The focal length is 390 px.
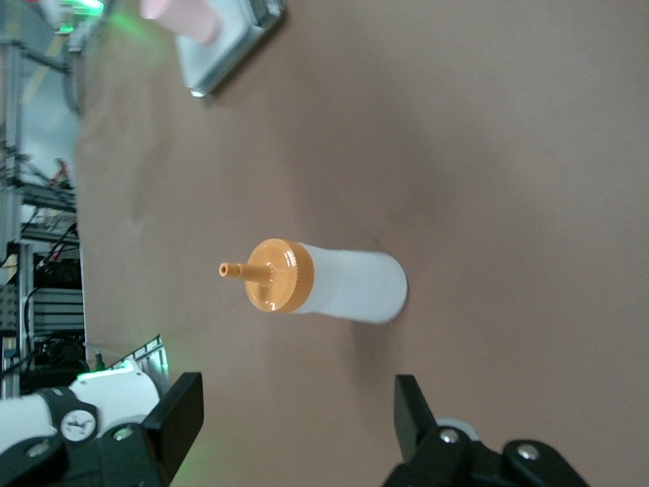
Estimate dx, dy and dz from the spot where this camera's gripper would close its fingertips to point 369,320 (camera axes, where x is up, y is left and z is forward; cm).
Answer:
(-1.2, -5.2, 21.3)

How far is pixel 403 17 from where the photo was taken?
43.6 cm

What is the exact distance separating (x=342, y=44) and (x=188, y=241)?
1.207ft

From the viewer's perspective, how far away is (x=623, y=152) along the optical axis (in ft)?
0.96

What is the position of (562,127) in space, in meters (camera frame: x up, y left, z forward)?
(0.098, -0.195, 0.322)

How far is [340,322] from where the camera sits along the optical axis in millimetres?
425

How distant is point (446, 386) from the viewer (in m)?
0.35

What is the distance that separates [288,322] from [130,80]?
69.5 centimetres

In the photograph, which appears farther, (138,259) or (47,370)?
(47,370)

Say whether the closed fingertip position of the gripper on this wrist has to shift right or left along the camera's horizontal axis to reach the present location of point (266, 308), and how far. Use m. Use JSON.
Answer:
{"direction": "left", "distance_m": 0.033}

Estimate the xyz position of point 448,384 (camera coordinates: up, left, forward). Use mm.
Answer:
(-123, -108, 346)

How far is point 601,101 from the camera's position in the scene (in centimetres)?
30.8

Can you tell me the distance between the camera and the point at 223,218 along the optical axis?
0.57 m

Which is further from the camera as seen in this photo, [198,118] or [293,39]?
[198,118]

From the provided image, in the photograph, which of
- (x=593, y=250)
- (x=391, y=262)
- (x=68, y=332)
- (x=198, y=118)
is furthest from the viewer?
(x=68, y=332)

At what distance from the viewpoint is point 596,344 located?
28.6 centimetres

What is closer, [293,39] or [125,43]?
[293,39]

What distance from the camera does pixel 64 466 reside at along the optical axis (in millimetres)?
102

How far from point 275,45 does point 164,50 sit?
0.33 m

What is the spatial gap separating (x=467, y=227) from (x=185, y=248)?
1.452ft

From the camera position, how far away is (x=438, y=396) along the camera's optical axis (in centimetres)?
35.0

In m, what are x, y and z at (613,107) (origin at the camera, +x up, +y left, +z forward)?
(0.108, -0.223, 0.303)

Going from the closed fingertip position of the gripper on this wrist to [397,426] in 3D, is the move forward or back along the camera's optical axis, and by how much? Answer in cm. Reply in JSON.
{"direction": "back", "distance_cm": 1.9}

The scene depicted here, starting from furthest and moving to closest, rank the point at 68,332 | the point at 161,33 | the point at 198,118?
the point at 68,332 → the point at 161,33 → the point at 198,118

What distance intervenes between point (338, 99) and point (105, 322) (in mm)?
609

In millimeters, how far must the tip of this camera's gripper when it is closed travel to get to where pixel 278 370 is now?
320

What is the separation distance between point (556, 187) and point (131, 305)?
2.221 ft
